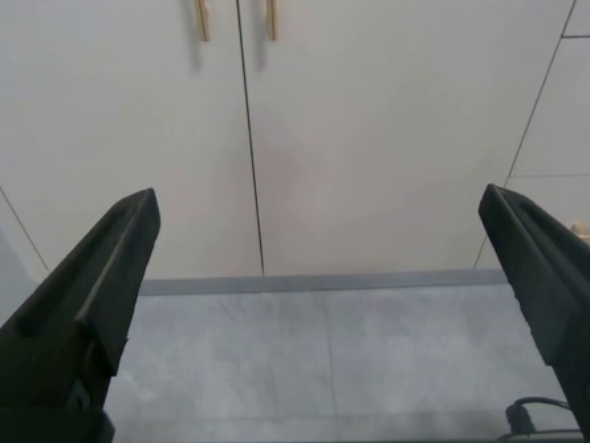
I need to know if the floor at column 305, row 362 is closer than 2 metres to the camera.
yes
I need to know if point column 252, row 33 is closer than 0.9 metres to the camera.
yes
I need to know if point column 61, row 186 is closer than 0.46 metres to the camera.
no
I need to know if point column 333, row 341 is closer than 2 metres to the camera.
yes
